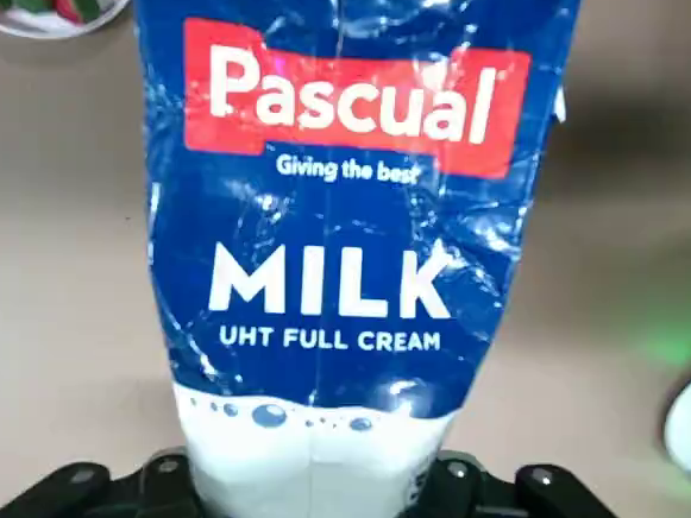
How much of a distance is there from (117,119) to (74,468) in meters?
0.419

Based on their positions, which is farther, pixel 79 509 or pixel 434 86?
pixel 79 509

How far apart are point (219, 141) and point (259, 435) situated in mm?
53

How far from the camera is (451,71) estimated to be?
0.071 metres

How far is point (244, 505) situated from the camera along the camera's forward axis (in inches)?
3.54

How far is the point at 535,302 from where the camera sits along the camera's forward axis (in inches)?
21.73

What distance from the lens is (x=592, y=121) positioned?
21.21 inches

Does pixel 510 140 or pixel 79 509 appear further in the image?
pixel 79 509

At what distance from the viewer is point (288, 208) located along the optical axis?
0.248 ft

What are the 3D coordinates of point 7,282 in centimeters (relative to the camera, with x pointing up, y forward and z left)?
(-2.3, 44.2, 32.7)

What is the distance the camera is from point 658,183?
56.5 cm

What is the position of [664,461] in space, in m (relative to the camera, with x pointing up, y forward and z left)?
(-0.275, 0.613, -0.432)

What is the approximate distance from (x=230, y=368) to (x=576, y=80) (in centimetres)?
57.6

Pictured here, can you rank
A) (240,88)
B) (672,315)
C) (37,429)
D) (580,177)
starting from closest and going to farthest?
(240,88)
(37,429)
(580,177)
(672,315)

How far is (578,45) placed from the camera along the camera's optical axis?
525mm

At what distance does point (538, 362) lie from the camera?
56.2cm

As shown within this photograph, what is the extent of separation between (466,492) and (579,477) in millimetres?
621

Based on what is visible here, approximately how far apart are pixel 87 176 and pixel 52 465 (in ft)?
0.985

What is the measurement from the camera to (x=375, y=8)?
0.069 metres

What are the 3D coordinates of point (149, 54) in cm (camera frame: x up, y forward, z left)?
(3.1, 7.0, 3.0)

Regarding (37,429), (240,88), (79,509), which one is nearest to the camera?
(240,88)

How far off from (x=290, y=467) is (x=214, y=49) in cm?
7.4
